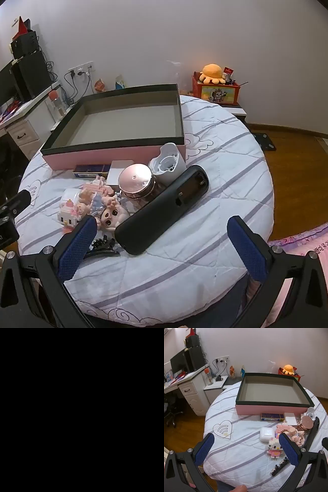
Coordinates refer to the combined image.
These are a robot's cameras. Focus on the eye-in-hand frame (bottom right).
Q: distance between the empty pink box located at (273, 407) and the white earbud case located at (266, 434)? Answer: About 8.5 centimetres.
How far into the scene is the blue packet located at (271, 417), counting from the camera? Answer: It's about 23.7 centimetres away.
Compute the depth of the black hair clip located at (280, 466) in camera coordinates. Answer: It's 13.5 centimetres away.
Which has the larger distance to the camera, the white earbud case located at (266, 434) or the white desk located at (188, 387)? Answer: The white desk is farther.
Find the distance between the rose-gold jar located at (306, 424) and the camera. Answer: Around 16.4 centimetres.
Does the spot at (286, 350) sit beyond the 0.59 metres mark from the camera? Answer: yep
